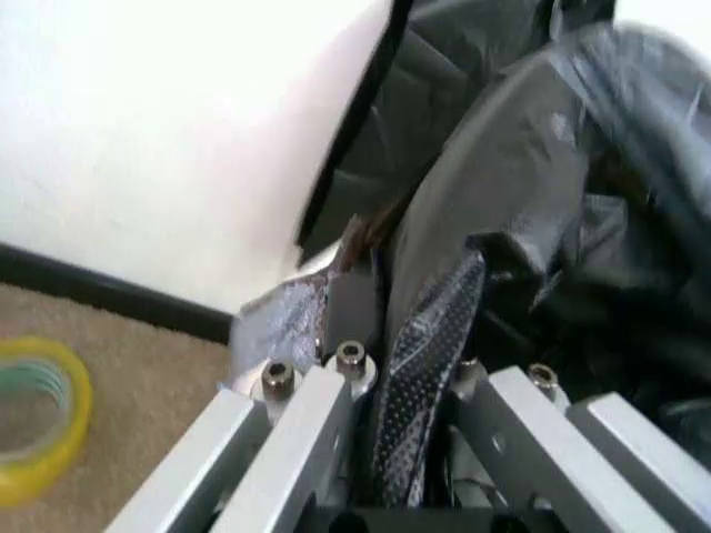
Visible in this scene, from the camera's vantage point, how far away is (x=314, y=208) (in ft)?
1.368

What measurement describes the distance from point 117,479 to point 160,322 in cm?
16.3

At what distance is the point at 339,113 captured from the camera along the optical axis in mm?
391

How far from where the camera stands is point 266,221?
1.494ft

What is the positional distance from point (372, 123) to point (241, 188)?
0.560 ft

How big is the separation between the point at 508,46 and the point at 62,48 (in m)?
0.412

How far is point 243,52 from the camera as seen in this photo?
34.3cm

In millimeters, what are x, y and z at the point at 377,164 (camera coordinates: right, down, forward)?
(26, -84, 385)

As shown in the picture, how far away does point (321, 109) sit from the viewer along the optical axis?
0.387 m

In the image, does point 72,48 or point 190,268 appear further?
point 190,268

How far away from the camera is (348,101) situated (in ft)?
1.266

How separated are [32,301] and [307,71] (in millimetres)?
405

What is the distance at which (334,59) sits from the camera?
0.360 m

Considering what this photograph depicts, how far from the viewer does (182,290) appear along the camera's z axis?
499mm

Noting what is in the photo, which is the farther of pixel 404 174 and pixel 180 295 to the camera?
pixel 180 295

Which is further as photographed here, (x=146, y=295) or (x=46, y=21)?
(x=146, y=295)

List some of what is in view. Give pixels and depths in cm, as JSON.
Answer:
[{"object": "yellow tape roll", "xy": [32, 418], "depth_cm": 38.8}]

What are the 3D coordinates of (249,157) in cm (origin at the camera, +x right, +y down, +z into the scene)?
(-11.7, -9.5, 40.4)
